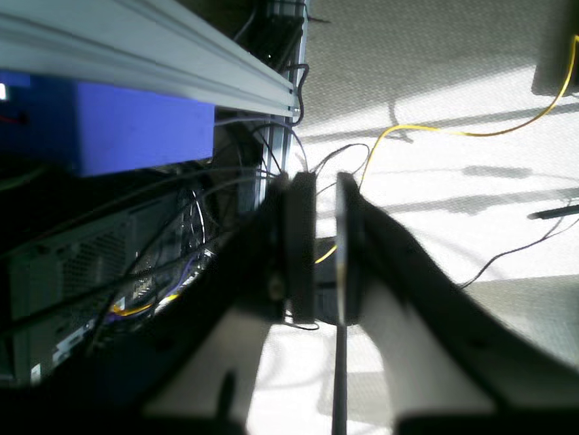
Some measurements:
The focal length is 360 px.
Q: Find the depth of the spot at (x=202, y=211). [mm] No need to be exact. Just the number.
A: 780
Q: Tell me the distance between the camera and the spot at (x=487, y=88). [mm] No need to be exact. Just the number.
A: 659
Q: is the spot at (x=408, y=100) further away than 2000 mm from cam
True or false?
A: False.
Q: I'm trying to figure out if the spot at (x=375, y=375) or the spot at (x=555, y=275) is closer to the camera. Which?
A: spot at (x=555, y=275)
